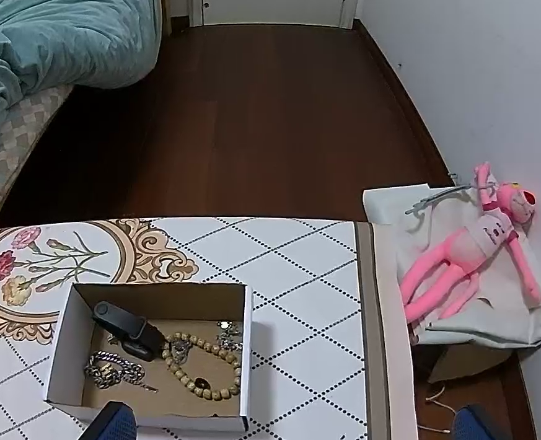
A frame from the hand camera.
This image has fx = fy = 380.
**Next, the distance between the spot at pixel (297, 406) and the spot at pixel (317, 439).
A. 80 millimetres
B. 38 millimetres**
B. 38 millimetres

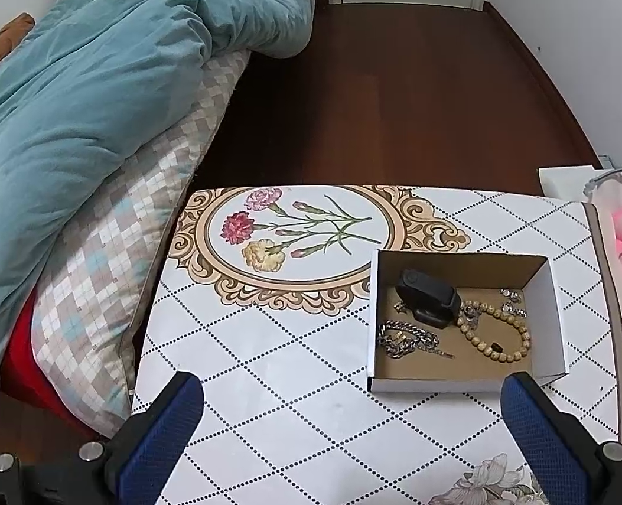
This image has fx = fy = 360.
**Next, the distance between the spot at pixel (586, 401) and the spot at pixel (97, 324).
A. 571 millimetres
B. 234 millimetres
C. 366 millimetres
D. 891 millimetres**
A. 571 millimetres

